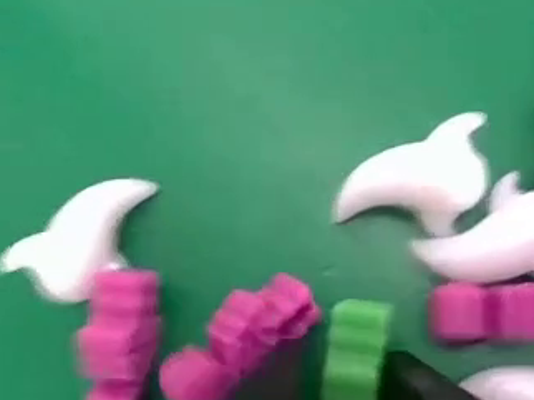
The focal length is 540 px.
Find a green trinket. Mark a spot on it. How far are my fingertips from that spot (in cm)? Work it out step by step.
Where the fingertips would meet: at (346, 371), depth ~ 10.9 cm
Green trinket: at (350, 379), depth ~ 9.7 cm
Forward = object depth - fingertip depth = 9.7 - 10.9 = -1.2 cm
Right of the fingertips ~ 0.0 cm
Down from the fingertips ~ -0.1 cm
Total distance = sqrt(forward**2 + right**2 + down**2) = sqrt((-1.2)**2 + 0.0**2 + (-0.1)**2) = 1.2 cm
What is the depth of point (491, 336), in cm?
10.4
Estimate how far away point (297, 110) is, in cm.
11.5
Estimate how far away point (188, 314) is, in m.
0.114
